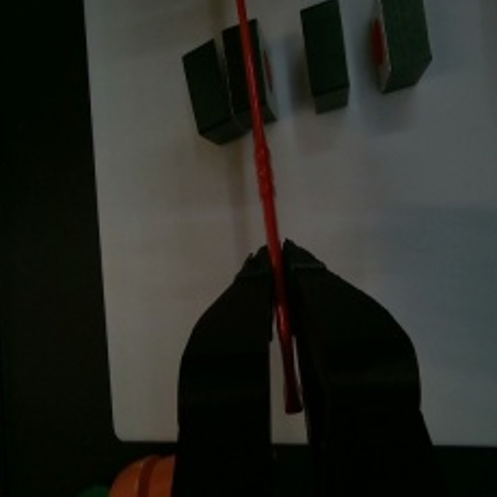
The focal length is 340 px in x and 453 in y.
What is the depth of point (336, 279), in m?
0.102
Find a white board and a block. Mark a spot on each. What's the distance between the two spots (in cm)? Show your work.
White board: pixel (407, 195), depth ~ 19.0 cm
Block: pixel (323, 22), depth ~ 16.7 cm
Difference across the image ~ 8.1 cm
Depth difference = 19.0 - 16.7 = 2.3 cm
Total distance = sqrt(difference across the image**2 + depth difference**2) = sqrt(8.1**2 + 2.3**2) = 8.4 cm
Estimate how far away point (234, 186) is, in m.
0.212
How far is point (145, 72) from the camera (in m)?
0.224
